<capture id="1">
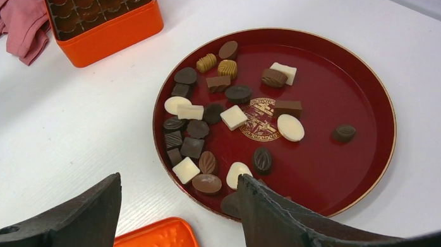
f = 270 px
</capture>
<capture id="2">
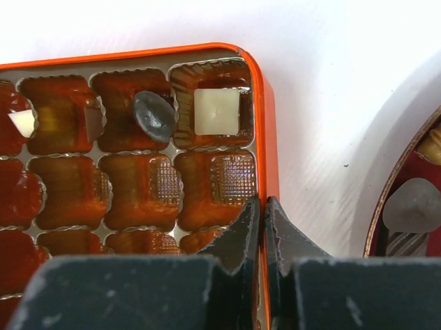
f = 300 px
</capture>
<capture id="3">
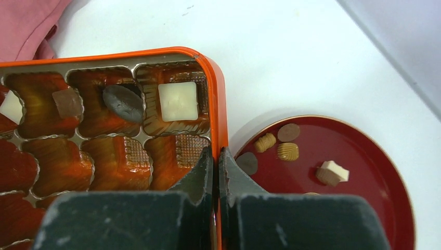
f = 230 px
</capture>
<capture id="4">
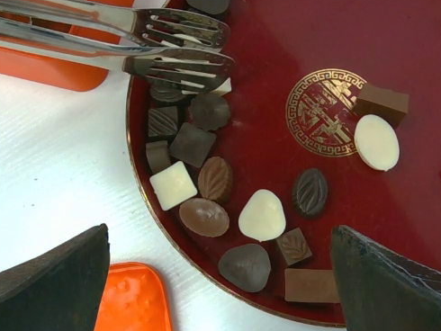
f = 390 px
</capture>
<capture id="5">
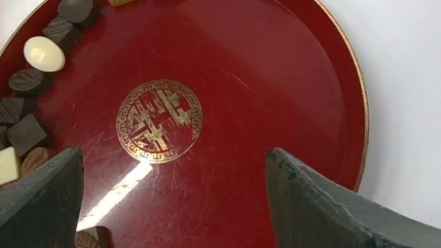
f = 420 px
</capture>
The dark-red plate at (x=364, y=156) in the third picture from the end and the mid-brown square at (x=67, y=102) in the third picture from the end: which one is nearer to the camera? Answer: The mid-brown square.
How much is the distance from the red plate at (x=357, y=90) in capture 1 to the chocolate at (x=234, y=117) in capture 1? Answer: 17.3 centimetres.
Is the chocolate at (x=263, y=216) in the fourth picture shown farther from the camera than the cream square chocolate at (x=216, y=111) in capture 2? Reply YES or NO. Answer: YES.
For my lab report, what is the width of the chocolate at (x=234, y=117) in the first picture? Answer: 2.9 centimetres.
